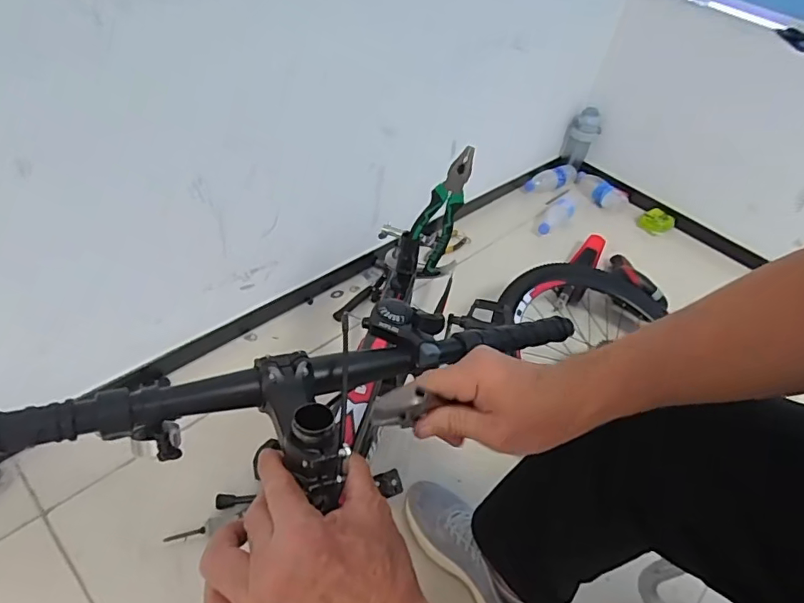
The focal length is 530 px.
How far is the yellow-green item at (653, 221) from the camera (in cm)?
166.4
